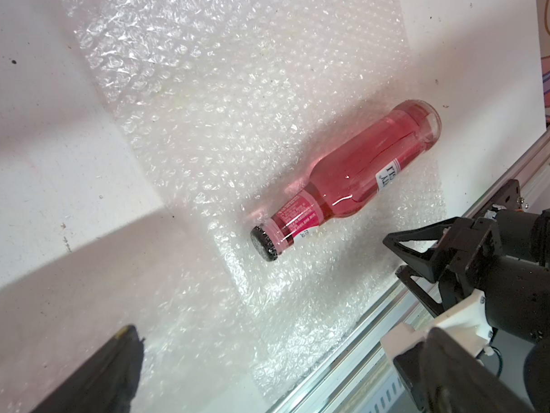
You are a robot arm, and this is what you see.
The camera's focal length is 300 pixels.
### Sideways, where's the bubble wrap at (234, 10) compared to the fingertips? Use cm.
Left by 3 cm

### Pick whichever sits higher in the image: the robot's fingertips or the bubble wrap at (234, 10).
The bubble wrap at (234, 10)

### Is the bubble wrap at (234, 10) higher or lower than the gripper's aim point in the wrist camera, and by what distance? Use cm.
Up by 9 cm

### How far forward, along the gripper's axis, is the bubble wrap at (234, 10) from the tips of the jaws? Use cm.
~20 cm

